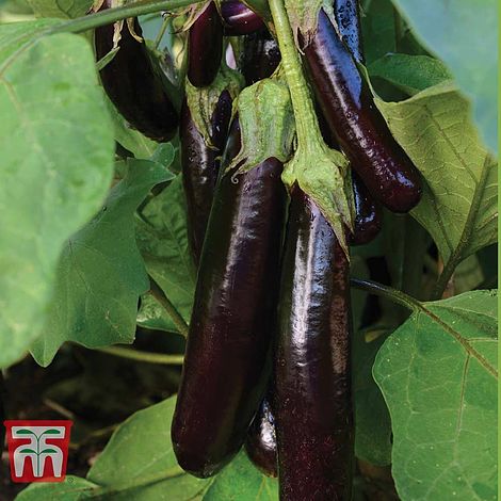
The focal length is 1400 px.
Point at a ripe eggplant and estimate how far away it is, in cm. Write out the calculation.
Position in the image: (229, 318)
Opposite edges: (204, 474), (236, 126)
Size in pixels = sqrt((236 - 204)^2 + (474 - 126)^2) = 349 px
Physical size ≈ 18.0 cm
Depth = focal length * physical size / size in pixels = 1400 * 18.0 / 349 = 72.2 cm
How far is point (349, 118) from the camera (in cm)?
70.3
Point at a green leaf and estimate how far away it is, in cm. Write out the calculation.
Position in the image: (102, 272)
Opposite edges: (47, 364), (147, 161)
Size in pixels = sqrt((147 - 47)^2 + (364 - 161)^2) = 226 px
Physical size ≈ 12.6 cm
Depth = focal length * physical size / size in pixels = 1400 * 12.6 / 226 = 78.1 cm
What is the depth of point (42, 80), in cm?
62.6
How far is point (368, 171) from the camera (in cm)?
70.9
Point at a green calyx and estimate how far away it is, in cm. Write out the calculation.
Position in the image: (264, 124)
Opposite edges: (257, 164), (272, 80)
Size in pixels = sqrt((272 - 257)^2 + (164 - 80)^2) = 85 px
Physical size ≈ 4.4 cm
Depth = focal length * physical size / size in pixels = 1400 * 4.4 / 85 = 72.5 cm
